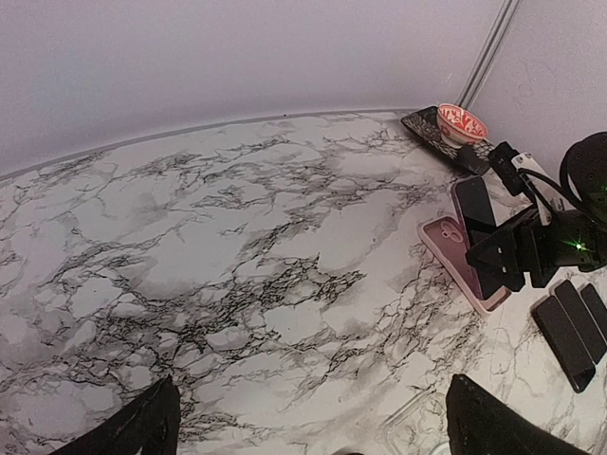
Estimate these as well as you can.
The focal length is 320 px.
Coming at the phone near x=560, y=332 from the side opposite the gripper: is that from the right or left in the image? Answer in JSON. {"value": "right"}
To get the phone near x=560, y=332 out of the picture by the shortest sideways route, do I slide it left or right? Answer in JSON. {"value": "right"}
